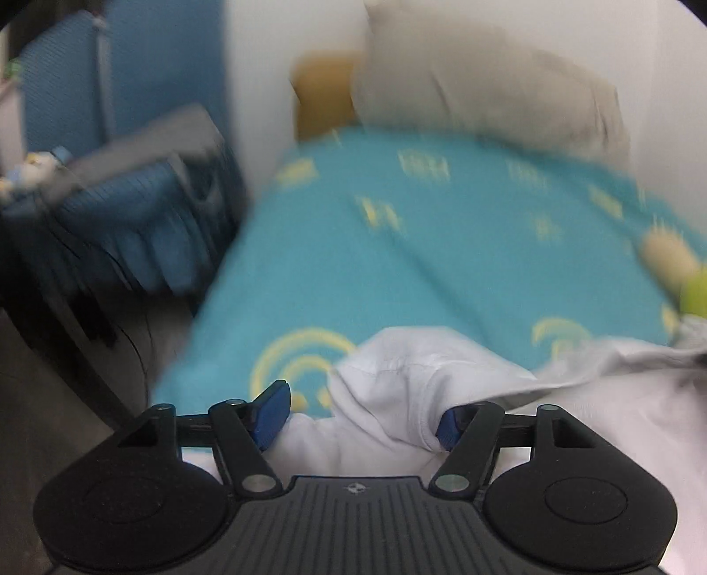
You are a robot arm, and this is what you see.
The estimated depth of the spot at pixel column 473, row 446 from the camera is 2.9 inches.
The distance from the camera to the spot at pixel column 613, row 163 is 19.3 inches.
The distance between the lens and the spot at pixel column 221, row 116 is 26.9 inches.
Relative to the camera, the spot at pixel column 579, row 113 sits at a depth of 18.6 inches.
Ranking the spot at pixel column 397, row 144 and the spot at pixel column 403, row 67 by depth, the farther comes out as the spot at pixel column 403, row 67.
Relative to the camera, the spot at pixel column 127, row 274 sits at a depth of 21.0 inches.
